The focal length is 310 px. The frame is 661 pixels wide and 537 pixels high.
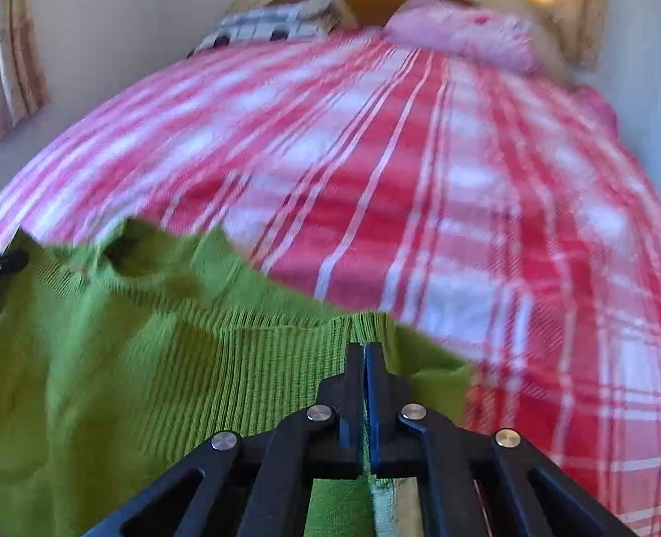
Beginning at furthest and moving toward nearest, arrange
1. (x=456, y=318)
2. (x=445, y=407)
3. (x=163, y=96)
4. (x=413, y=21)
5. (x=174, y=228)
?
(x=413, y=21) → (x=163, y=96) → (x=174, y=228) → (x=456, y=318) → (x=445, y=407)

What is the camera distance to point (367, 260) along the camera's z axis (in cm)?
20.0

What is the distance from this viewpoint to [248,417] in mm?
123

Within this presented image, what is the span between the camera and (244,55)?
30.58 inches

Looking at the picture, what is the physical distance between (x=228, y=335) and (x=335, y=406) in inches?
3.51

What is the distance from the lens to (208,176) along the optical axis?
27.6 centimetres

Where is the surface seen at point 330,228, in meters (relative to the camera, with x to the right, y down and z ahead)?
(-0.001, -0.030, 0.224)

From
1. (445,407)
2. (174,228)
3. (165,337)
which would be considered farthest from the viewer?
(174,228)

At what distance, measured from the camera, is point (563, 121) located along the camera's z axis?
0.433 metres

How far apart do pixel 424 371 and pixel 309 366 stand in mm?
55

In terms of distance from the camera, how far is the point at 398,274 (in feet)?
0.618

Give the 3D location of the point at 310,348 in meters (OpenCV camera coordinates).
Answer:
(-0.010, 0.039, 0.144)

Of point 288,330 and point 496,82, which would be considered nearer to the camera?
point 288,330

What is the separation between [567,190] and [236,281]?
34.6 centimetres

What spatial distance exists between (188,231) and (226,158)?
114mm

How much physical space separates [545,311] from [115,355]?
0.265m

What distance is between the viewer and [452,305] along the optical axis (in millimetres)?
172

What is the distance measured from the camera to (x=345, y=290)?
185mm

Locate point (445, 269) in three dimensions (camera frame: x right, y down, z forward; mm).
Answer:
(75, 1, 191)

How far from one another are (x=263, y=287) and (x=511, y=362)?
15.3 cm

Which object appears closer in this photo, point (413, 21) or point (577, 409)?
point (577, 409)

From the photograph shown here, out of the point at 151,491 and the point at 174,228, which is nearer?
the point at 151,491

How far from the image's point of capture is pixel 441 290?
0.177 m
